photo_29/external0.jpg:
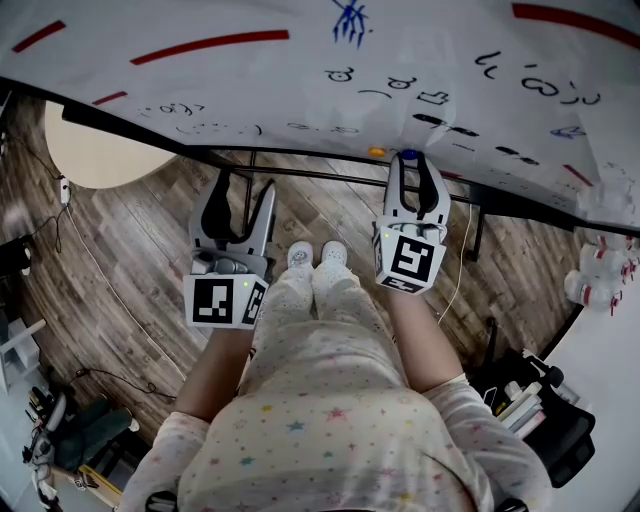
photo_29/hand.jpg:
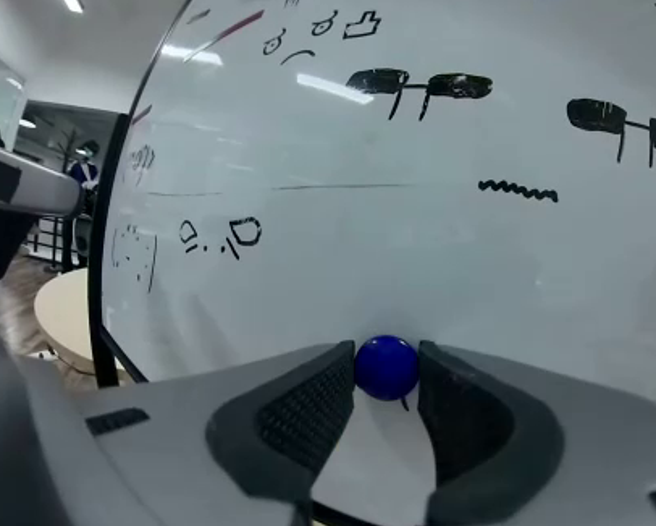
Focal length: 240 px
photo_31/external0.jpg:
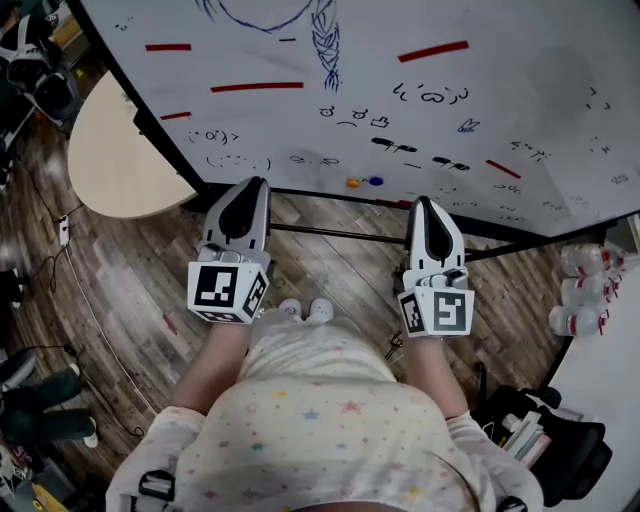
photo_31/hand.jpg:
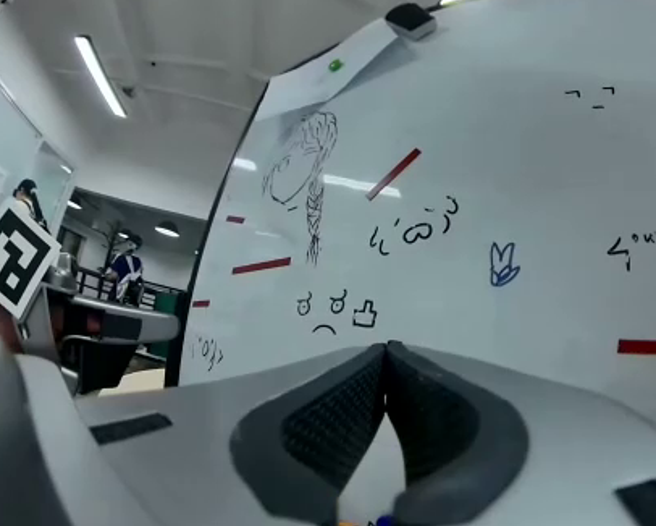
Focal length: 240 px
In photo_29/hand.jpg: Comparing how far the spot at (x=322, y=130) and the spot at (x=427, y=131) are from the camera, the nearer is the spot at (x=427, y=131).
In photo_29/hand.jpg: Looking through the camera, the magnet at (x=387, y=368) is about 4 inches away.
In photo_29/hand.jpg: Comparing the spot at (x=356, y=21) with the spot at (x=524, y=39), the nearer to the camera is the spot at (x=524, y=39).
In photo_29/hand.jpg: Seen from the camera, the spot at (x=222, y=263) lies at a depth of 7 inches.
